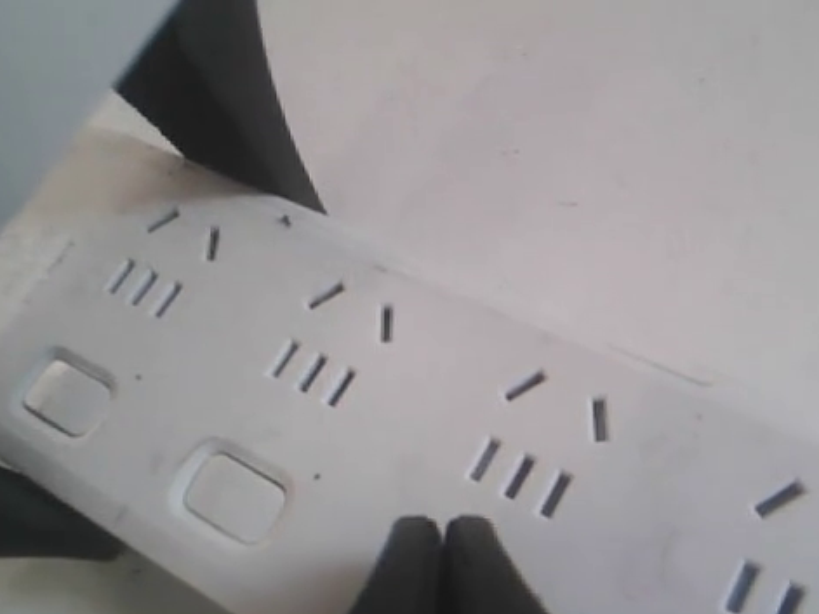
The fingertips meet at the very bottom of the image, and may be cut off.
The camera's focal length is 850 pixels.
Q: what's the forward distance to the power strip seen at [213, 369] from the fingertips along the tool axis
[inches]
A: 1 in
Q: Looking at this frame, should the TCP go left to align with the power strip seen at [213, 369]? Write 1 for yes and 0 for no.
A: 1
